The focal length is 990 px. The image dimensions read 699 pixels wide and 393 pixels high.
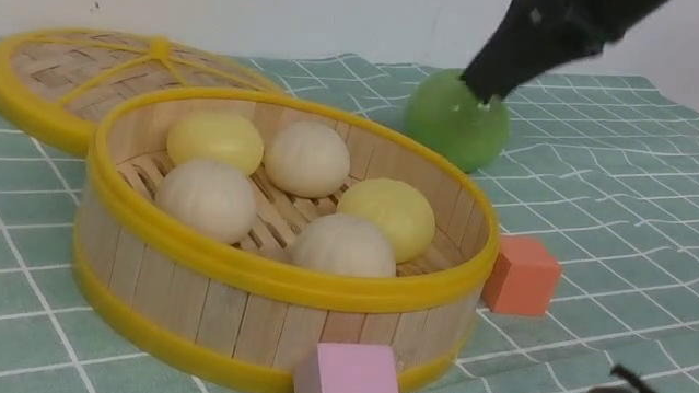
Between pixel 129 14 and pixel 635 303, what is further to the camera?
pixel 129 14

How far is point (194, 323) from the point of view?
0.428 m

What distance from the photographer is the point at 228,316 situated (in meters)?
0.423

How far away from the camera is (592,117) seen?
98.7cm

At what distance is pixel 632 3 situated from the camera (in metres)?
0.587

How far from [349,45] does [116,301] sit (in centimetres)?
53.0

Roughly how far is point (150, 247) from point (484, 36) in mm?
662

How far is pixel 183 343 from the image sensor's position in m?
0.433

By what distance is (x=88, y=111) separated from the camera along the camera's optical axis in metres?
0.615

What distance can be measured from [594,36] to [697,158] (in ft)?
1.330

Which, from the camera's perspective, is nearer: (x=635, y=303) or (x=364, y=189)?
(x=364, y=189)

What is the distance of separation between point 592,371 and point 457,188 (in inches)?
4.91

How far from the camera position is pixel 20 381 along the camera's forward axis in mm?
397

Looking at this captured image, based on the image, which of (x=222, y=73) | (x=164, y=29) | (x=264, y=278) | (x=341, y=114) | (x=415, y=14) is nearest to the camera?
(x=264, y=278)

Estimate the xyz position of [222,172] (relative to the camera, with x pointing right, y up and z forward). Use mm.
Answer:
(-63, 12, 487)

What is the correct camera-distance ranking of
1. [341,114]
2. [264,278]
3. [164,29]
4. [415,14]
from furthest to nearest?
[415,14], [164,29], [341,114], [264,278]

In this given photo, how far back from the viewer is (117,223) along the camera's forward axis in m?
0.439

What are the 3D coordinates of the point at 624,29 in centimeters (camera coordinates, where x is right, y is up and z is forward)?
(16.5, 10.1, 60.0)

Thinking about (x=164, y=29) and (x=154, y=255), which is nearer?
(x=154, y=255)

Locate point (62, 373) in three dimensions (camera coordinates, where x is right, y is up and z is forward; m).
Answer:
(-0.120, -0.074, 0.410)

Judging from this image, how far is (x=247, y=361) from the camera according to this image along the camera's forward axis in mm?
430

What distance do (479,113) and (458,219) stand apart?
188mm

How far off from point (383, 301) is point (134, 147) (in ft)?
0.610
